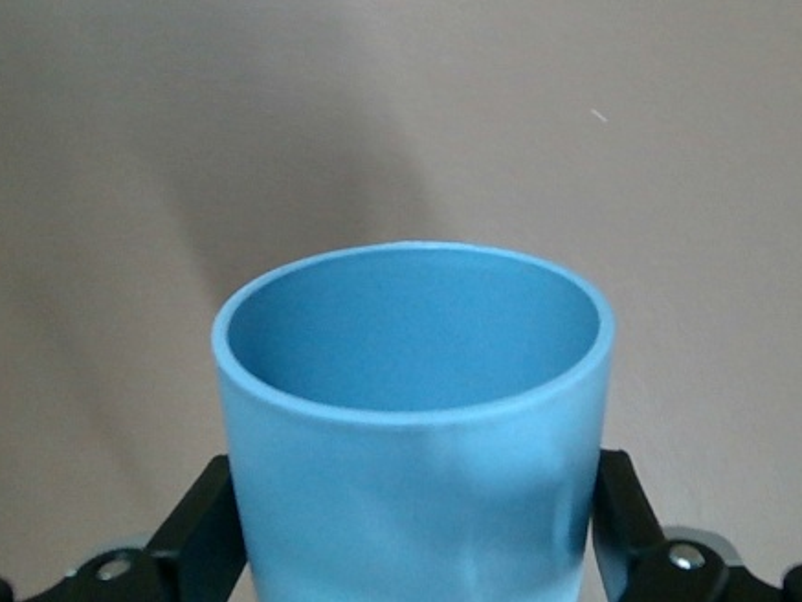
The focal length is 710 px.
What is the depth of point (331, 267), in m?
0.167
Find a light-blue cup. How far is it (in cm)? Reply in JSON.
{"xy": [413, 386], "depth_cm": 18.0}
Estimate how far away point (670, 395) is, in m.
0.296
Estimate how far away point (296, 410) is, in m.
0.114
